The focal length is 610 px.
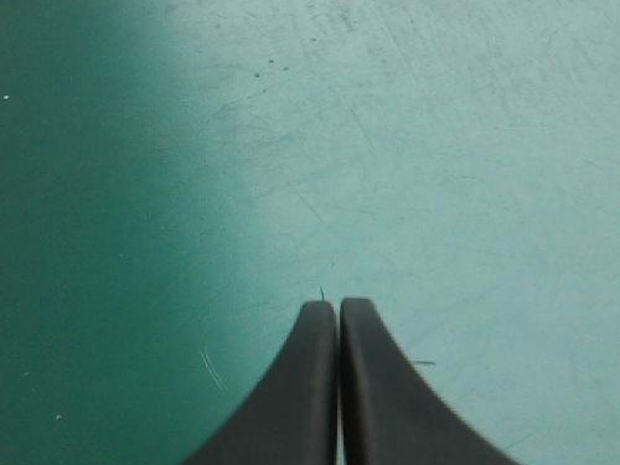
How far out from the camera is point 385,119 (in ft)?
1.043

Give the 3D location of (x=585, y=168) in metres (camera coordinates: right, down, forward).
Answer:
(0.137, -0.032, 0.300)

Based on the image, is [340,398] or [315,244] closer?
[340,398]

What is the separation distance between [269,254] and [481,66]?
16.3 cm

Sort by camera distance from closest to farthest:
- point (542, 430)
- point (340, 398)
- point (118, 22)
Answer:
point (340, 398) → point (542, 430) → point (118, 22)

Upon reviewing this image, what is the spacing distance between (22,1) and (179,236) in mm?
195

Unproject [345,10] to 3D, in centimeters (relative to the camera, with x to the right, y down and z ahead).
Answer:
(2.1, -13.3, 35.9)

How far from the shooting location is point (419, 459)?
6.9cm

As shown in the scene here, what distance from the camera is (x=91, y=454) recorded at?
9.63 inches

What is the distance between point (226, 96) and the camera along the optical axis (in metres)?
0.329

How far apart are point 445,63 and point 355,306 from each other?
25.9cm

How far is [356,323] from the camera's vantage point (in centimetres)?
10.5

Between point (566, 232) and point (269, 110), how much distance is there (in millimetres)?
160

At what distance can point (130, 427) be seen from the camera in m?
0.249

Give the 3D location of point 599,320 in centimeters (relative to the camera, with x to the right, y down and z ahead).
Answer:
(12.3, 3.7, 26.2)

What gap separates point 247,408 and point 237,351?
0.600ft

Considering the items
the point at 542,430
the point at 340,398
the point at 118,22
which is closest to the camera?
the point at 340,398

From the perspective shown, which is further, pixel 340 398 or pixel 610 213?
pixel 610 213

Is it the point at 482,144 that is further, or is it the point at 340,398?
the point at 482,144

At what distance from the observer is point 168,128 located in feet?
1.047

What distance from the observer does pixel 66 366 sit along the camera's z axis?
261mm

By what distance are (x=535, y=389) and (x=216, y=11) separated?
0.879 ft

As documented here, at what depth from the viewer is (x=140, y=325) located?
0.881 feet
